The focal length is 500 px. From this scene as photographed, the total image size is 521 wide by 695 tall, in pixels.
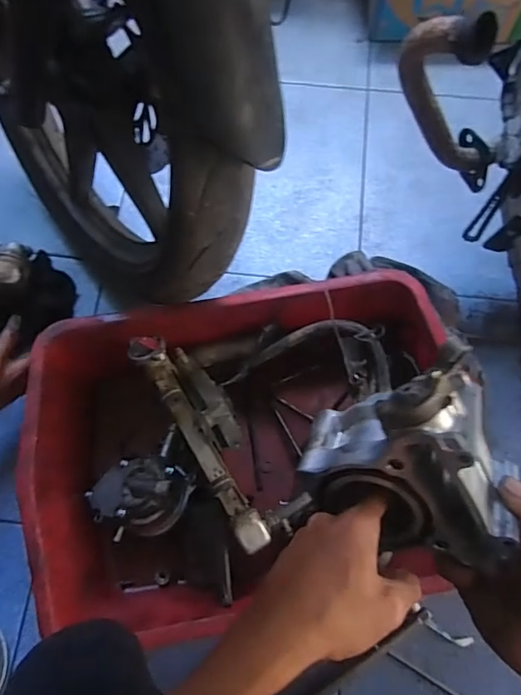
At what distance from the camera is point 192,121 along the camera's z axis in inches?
15.28

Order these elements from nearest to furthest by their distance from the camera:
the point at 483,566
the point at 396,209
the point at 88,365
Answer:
1. the point at 483,566
2. the point at 88,365
3. the point at 396,209

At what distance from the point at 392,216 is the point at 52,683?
2.486ft

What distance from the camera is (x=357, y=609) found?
0.964ft

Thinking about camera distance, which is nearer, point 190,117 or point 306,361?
point 190,117

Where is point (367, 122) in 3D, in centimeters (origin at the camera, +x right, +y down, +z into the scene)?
(19.6, -41.0, 90.5)

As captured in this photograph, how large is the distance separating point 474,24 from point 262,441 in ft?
1.70

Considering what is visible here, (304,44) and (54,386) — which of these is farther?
(304,44)

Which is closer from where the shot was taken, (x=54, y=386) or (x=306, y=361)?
(x=54, y=386)

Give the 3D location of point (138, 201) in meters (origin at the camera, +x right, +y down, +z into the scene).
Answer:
(-0.146, -0.174, 0.596)

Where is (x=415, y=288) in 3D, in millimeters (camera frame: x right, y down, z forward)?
(191, -73, 615)

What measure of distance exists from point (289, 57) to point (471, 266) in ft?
1.66

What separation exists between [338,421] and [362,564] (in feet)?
0.39

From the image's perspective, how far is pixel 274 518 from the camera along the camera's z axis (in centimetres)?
52.9

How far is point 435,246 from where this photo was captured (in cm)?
80.5

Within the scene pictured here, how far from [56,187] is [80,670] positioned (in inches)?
24.80

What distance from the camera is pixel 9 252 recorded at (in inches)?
27.85

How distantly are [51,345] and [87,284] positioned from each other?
208mm

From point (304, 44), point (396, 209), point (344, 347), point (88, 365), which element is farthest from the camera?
point (304, 44)

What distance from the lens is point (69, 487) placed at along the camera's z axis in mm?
607

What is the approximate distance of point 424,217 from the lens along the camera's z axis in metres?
0.83

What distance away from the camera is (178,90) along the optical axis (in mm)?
376

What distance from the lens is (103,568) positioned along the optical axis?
62.2 cm
